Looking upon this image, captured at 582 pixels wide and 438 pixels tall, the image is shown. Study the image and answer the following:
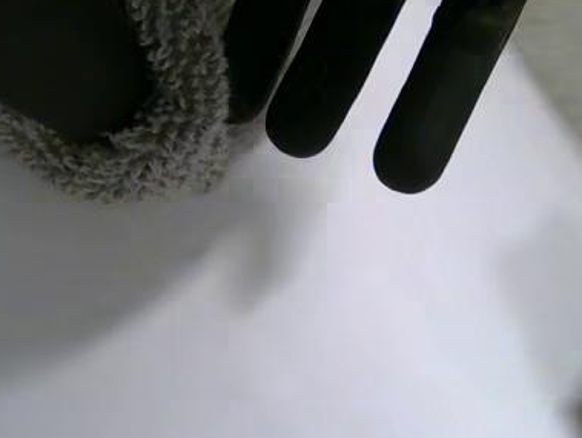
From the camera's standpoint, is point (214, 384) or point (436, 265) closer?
point (214, 384)

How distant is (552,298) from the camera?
0.33m

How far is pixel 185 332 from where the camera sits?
0.14 meters

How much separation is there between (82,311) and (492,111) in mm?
373

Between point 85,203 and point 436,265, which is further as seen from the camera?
point 436,265

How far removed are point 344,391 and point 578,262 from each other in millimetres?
279

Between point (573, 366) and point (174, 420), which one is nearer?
point (174, 420)

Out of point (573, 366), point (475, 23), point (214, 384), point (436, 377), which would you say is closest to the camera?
point (475, 23)

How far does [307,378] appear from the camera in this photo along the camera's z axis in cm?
16.8

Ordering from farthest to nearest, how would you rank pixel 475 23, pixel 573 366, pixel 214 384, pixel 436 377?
pixel 573 366 → pixel 436 377 → pixel 214 384 → pixel 475 23

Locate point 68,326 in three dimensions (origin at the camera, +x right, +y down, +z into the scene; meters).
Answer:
(-0.046, 0.022, 0.123)

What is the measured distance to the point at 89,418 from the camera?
0.12 metres

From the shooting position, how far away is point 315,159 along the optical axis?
225 millimetres

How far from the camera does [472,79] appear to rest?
0.12 metres

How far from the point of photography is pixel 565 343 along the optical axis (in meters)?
0.31

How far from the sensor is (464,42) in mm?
118

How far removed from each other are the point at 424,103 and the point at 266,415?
0.08m

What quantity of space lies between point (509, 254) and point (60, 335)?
0.25 meters

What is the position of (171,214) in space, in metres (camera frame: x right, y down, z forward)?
(-0.032, -0.001, 0.157)

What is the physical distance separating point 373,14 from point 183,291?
0.257 ft

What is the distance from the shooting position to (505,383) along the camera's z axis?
0.810 ft

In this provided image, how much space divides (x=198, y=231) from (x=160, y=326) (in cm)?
3.2

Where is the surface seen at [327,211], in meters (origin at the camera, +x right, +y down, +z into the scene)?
(0.012, -0.003, 0.214)
